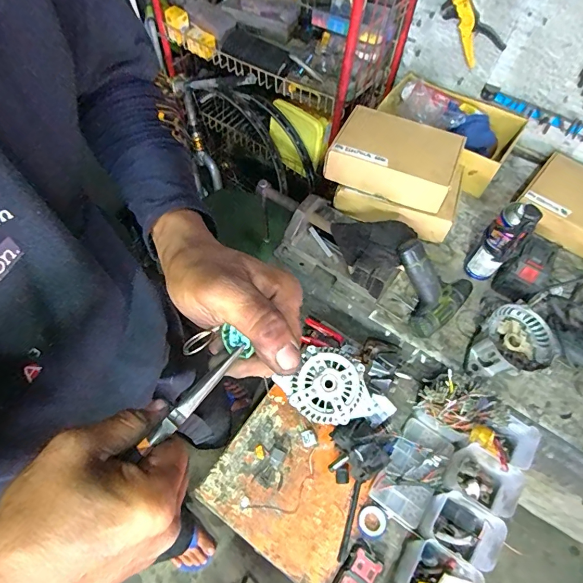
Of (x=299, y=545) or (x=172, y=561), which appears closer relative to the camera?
(x=299, y=545)

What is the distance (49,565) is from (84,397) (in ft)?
0.559

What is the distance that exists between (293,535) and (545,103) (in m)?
1.152

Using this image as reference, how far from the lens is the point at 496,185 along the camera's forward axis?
1095 millimetres

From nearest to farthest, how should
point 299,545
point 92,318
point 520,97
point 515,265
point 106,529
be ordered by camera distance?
1. point 106,529
2. point 92,318
3. point 299,545
4. point 515,265
5. point 520,97

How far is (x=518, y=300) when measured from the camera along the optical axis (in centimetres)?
86.8

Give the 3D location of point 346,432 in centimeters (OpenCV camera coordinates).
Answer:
(10.0, 25.6, 72.6)

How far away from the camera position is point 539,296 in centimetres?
82.7

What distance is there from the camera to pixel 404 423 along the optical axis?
0.822 meters

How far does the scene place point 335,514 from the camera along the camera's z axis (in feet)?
2.439

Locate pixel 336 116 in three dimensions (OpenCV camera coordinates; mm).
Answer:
(120, -464, 1064)

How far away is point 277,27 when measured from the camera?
119.0 cm

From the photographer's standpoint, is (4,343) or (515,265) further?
(515,265)

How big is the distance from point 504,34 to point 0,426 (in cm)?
120.7

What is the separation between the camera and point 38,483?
19.8 centimetres

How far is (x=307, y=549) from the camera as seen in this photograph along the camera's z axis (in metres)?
0.716

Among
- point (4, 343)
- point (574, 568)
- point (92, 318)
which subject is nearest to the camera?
point (4, 343)

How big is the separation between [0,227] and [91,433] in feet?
0.419

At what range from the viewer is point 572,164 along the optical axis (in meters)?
1.045

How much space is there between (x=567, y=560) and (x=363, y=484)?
0.888m

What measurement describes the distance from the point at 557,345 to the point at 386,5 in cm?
88.9

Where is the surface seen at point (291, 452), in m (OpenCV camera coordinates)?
(-0.001, 0.319, 0.793)

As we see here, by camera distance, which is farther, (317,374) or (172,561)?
(172,561)
